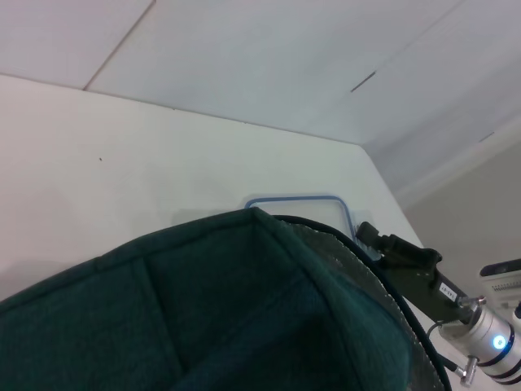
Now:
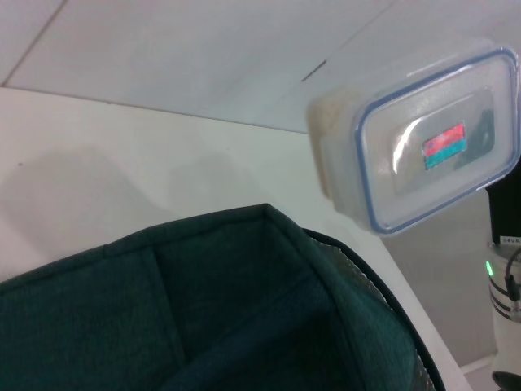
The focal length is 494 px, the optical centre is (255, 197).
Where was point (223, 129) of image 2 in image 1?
[273, 135]
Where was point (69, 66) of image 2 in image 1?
[142, 73]
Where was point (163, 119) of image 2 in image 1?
[219, 124]
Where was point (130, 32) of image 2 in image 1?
[198, 43]
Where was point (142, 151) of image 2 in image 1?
[201, 153]
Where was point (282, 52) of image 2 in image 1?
[334, 63]
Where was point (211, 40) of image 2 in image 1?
[269, 50]
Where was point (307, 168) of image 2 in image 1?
[352, 176]
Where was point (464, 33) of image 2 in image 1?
[512, 48]
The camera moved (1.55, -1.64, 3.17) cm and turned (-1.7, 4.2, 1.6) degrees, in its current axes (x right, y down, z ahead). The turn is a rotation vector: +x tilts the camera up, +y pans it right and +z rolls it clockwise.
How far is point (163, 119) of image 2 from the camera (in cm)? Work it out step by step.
Same point in image 1: (219, 124)
Lens distortion: small
Without the rotation = (219, 124) rotated by (1.7, -4.2, -1.6) degrees = (180, 110)
Disparity in x = 180 − 163 = 17 px
Pixels from centre = 180 − 255 = -75 px
Depth = (focal length × move right − pixels from centre × move ahead) ÷ disparity = (494 × 1.55 − (-75) × 3.17) ÷ 17 = (765.7 − (-237.75)) ÷ 17 = 1003.45 ÷ 17 = 59.0 cm
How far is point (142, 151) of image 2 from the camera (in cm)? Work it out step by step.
Same point in image 1: (201, 153)
Lens distortion: small
Without the rotation = (201, 153) rotated by (1.7, -4.2, -1.6) degrees = (162, 140)
Disparity in x = 162 − 142 = 20 px
Pixels from centre = 162 − 255 = -93 px
Depth = (focal length × move right − pixels from centre × move ahead) ÷ disparity = (494 × 1.55 − (-93) × 3.17) ÷ 20 = (765.7 − (-294.81)) ÷ 20 = 1060.51 ÷ 20 = 53.0 cm
